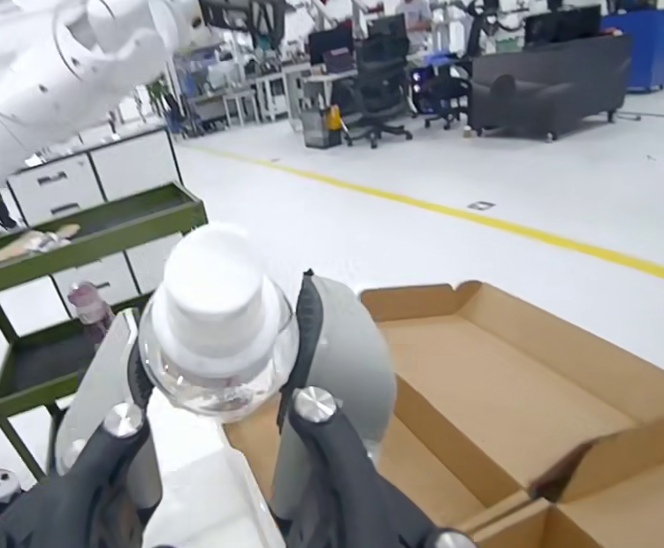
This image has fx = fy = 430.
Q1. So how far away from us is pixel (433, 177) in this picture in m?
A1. 3.39 metres

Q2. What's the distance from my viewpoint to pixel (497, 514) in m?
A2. 0.36 metres

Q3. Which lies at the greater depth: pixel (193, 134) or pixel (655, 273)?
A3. Pixel (193, 134)

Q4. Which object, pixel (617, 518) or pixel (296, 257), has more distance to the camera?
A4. Pixel (296, 257)

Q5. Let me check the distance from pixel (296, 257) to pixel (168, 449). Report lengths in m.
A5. 1.99 metres

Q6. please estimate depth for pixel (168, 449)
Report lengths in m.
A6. 0.53 metres

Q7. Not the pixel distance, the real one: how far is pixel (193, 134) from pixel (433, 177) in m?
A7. 4.40 metres

